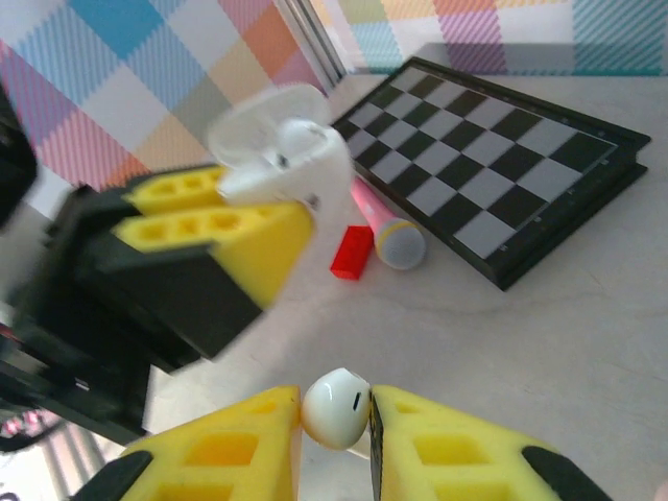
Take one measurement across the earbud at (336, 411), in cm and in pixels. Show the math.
Actual size ≈ 1.6 cm
Edges: (336, 370), (336, 449)
Apparent size = 449 - 370 = 79 px
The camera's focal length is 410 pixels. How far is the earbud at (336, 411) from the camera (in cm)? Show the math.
Depth = focal length * actual size / apparent size = 410 * 1.6 / 79 = 8.3 cm
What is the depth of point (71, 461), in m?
0.537
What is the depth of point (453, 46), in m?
0.595
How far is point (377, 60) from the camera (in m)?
0.717
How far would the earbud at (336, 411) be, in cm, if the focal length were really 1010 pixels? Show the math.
Depth = focal length * actual size / apparent size = 1010 * 1.6 / 79 = 20.5 cm
